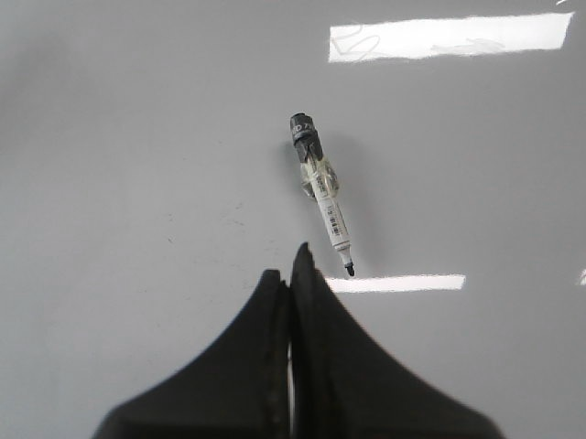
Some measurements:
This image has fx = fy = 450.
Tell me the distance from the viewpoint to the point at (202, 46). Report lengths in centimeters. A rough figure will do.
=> 42 centimeters.
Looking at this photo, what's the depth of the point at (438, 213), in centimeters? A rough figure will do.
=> 38 centimeters.
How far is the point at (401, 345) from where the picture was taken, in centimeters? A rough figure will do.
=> 35 centimeters.
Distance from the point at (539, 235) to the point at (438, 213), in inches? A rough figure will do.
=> 3 inches.
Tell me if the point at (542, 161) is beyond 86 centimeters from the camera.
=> No.
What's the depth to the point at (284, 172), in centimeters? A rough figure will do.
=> 39 centimeters.
